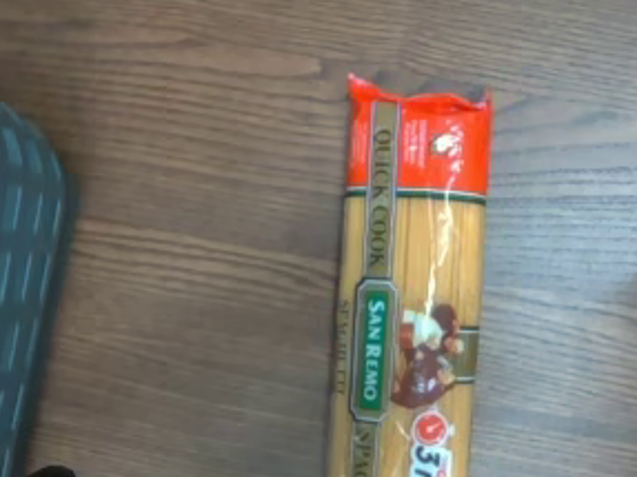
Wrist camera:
[request] The spot at pixel (500, 287) is how far from the camera? Use inches. Leave out the unit.
[reply] 16.9
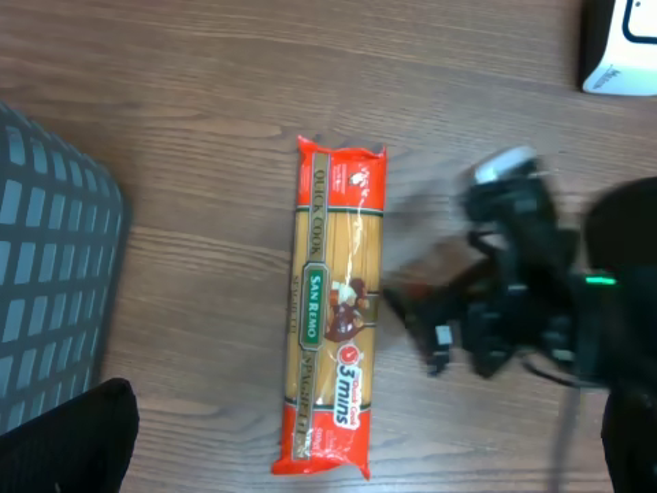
[request] The spot at pixel (67, 338) is how far from the camera? Use inches. Leave out the unit.
[reply] 14.4
